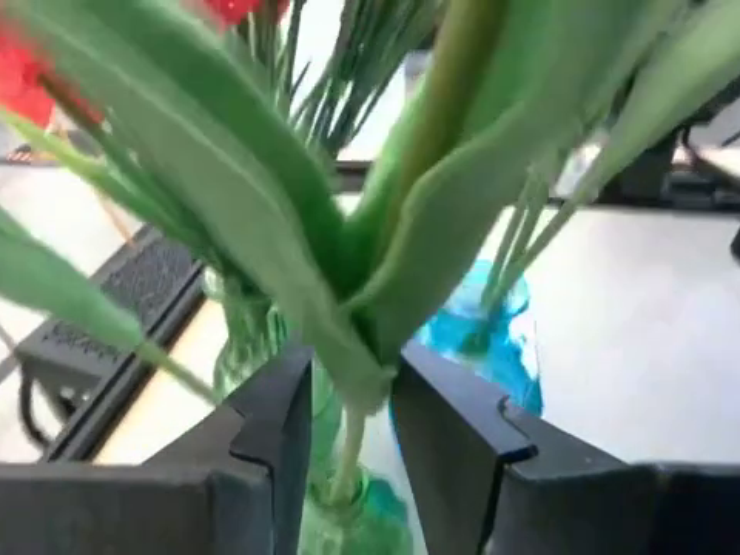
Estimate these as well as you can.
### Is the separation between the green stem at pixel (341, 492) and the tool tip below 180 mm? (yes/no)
Yes.

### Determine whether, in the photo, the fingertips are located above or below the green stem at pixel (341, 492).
Above.

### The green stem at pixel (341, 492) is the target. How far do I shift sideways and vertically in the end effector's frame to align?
4 mm to the right / 95 mm down.

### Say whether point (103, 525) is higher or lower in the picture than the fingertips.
Lower.

